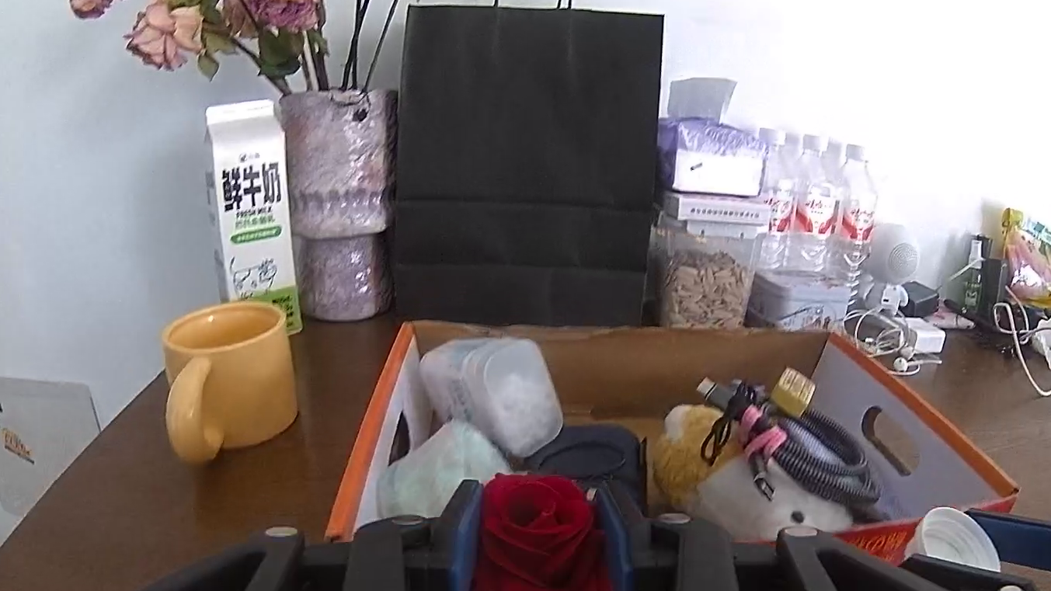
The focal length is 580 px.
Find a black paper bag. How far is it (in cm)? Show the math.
Location: (527, 161)
Edges: (396, 160), (656, 172)
Apparent span = √((656 − 396)² + (172 − 160)²) = 260 px
Actual span ≈ 25.0 cm
Distance from the camera = focal length × actual span ÷ apparent span = 580 × 25.0 ÷ 260 = 55.8 cm
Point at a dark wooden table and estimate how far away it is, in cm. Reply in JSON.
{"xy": [1013, 409], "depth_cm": 44.8}
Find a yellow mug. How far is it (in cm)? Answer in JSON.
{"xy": [232, 390], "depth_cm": 33.6}
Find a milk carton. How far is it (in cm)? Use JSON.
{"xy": [252, 215], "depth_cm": 47.7}
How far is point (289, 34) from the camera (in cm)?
44.5
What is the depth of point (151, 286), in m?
0.650
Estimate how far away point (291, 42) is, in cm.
45.3
